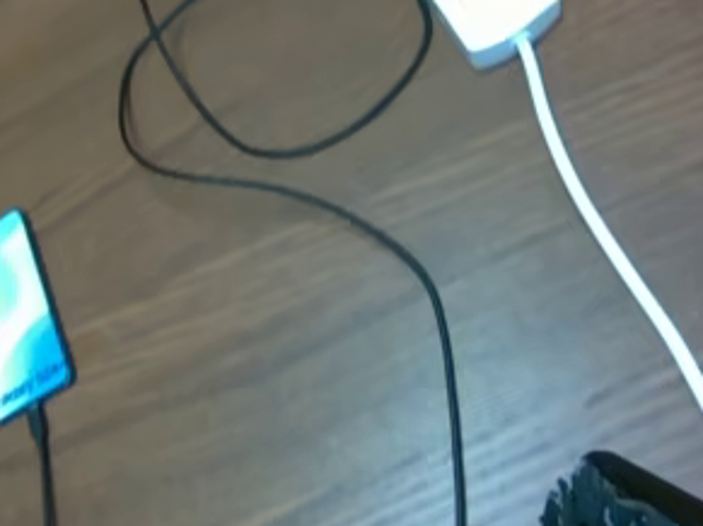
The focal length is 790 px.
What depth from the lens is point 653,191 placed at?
0.478 m

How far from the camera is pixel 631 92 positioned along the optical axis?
500 millimetres

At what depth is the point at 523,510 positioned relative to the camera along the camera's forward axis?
0.437 m

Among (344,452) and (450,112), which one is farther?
(450,112)

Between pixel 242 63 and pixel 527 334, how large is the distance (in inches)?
11.21

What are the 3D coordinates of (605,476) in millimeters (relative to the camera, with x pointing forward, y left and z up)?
(99, -28, -24)

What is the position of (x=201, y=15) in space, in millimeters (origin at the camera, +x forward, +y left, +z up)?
(613, 120, 201)

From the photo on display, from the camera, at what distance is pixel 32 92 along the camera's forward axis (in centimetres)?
63.5

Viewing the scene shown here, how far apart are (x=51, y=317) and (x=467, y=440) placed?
29.2 centimetres

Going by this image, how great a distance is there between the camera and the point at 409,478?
455 mm

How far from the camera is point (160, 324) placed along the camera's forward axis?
526 mm

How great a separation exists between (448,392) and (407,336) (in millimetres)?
39

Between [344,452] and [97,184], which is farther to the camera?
[97,184]

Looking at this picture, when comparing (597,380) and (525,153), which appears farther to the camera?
(525,153)

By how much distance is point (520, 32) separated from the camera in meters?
0.509

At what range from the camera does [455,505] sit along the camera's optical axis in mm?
446

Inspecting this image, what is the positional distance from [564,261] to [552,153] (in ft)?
0.222

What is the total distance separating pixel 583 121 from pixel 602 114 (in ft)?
0.037

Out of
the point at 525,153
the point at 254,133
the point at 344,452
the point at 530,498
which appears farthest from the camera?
the point at 254,133

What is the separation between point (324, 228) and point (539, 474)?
0.190 m

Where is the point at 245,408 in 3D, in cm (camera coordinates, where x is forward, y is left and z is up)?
(49.1, 6.7, -9.0)

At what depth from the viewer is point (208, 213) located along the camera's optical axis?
0.546 m

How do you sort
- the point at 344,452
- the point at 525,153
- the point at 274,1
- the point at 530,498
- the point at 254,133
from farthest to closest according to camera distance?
the point at 274,1 > the point at 254,133 > the point at 525,153 > the point at 344,452 > the point at 530,498
